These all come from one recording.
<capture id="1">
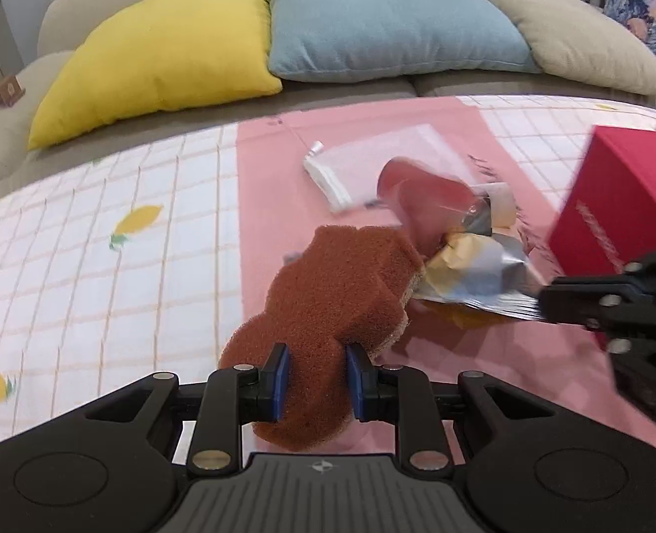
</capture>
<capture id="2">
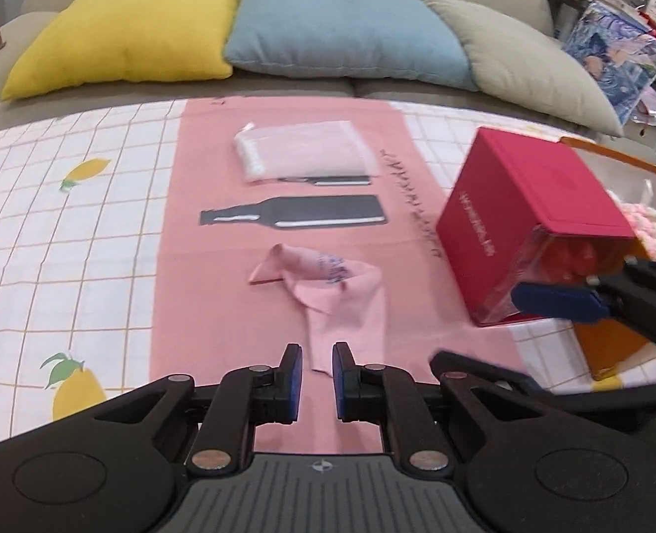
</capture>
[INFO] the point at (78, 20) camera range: 16.4 inches
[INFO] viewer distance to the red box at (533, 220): 8.3 inches
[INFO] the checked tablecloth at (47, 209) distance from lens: 11.9 inches
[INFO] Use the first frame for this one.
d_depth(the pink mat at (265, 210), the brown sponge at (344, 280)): 6.2 inches
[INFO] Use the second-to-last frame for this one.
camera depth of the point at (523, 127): 15.3 inches
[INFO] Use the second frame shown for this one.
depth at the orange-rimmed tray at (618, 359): 9.4 inches
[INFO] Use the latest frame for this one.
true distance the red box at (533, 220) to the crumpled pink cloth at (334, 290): 6.1 inches
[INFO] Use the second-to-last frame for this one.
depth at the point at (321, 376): 5.7 inches
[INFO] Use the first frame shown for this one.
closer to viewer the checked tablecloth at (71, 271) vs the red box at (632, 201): the red box
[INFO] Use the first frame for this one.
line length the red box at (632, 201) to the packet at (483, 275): 4.7 inches
